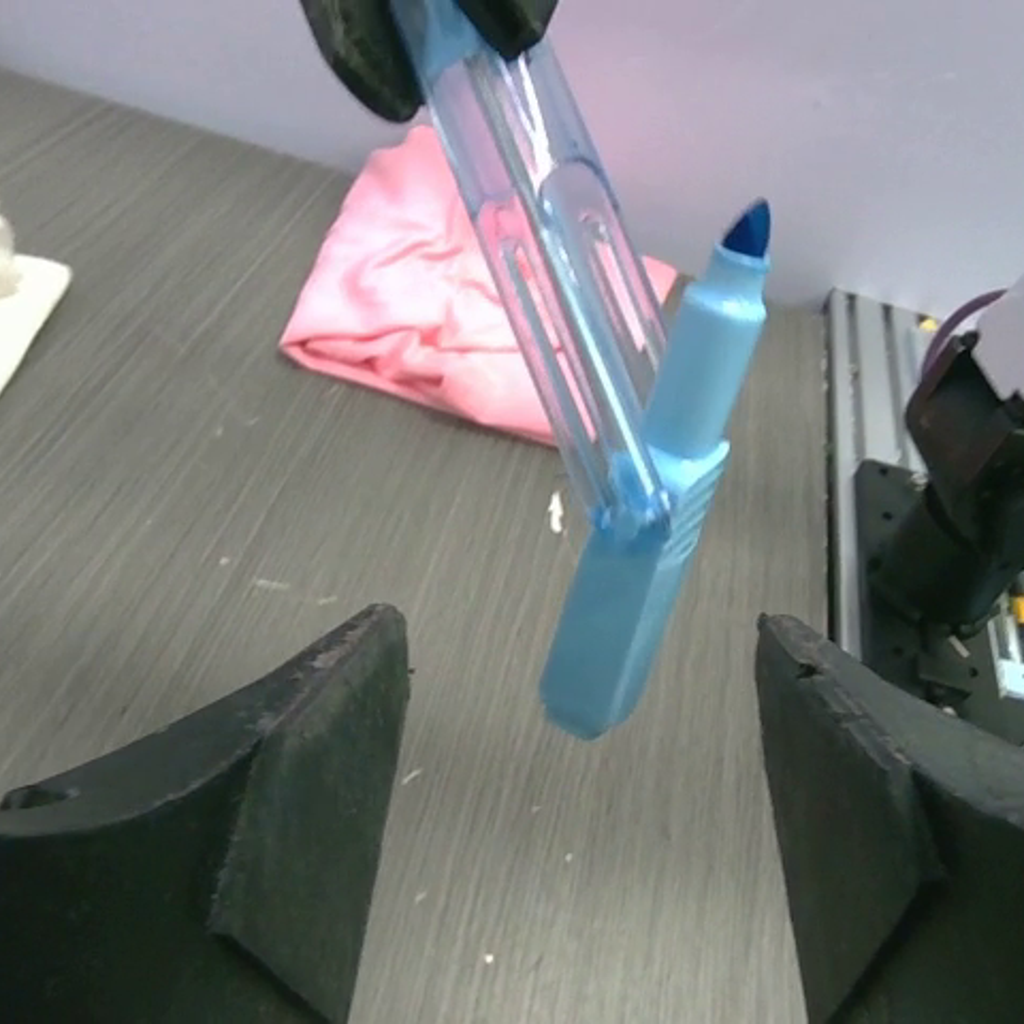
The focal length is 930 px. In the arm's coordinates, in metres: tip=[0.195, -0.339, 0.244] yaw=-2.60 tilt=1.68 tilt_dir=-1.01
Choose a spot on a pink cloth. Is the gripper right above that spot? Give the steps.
Pink cloth: at (397, 325)
Going straight down, the gripper lands at: (579, 627)
Offset right in the image ≈ -0.078 m
Offset up in the image ≈ 0.365 m
Image right, in the arm's axes = (cos(yaw), sin(yaw)) = (cos(-2.60), sin(-2.60)) = (-0.857, -0.516)
Image up, in the arm's axes = (-sin(yaw), cos(yaw)) = (0.516, -0.857)
Move = offset right × image right + offset up × image up = -0.078 × (-0.857, -0.516) + 0.365 × (0.516, -0.857) = (0.255, -0.273) m
New position = tip + move = (0.195, -0.339) + (0.255, -0.273) = (0.450, -0.612) m
Distance to move = √(0.255² + (-0.273)²) = 0.374 m
Lined up (within 0.02 m)? 0.374 ≥ 0.02, so no
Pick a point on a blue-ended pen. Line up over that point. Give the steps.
Blue-ended pen: at (630, 570)
Going straight down, the gripper lands at: (579, 627)
Offset right in the image ≈ 0.002 m
Offset up in the image ≈ -0.015 m (as if seen from straight overhead; perspective puts the point's pixel above the landing spot)
Image right, in the arm's axes = (cos(yaw), sin(yaw)) = (cos(-2.60), sin(-2.60)) = (-0.857, -0.516)
Image up, in the arm's axes = (-sin(yaw), cos(yaw)) = (0.516, -0.857)
Move = offset right × image right + offset up × image up = 0.002 × (-0.857, -0.516) + (-0.015) × (0.516, -0.857) = (-0.009, 0.012) m
New position = tip + move = (0.195, -0.339) + (-0.009, 0.012) = (0.186, -0.327) m
Distance to move = √((-0.009)² + 0.012²) = 0.015 m
Lined up to begin with (within 0.02 m)? 0.015 < 0.02, so yes
